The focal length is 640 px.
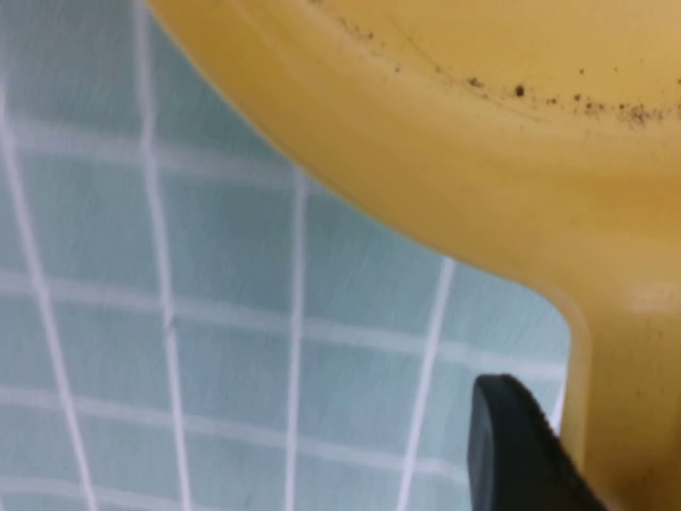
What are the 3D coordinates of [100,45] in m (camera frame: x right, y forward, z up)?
(-0.056, 0.155, 0.052)

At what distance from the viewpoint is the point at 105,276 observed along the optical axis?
0.635 feet

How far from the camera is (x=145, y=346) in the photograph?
0.207 meters

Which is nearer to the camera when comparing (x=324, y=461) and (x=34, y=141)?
(x=34, y=141)

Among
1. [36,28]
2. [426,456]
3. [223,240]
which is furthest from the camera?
[426,456]

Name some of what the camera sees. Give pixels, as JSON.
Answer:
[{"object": "dustpan", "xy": [479, 127]}]

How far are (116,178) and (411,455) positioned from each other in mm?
126

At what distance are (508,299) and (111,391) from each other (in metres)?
0.137

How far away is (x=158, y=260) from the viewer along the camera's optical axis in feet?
0.613

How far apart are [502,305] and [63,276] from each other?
130 mm

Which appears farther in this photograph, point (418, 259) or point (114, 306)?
point (114, 306)

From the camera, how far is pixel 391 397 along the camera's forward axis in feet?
0.658

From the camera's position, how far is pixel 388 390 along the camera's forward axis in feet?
0.653

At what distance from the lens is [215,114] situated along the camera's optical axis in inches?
6.26

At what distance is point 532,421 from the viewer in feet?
0.304

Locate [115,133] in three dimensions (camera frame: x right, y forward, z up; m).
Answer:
(-0.057, 0.167, 0.034)

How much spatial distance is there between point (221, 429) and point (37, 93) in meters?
0.122

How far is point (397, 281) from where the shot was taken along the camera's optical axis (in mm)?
176
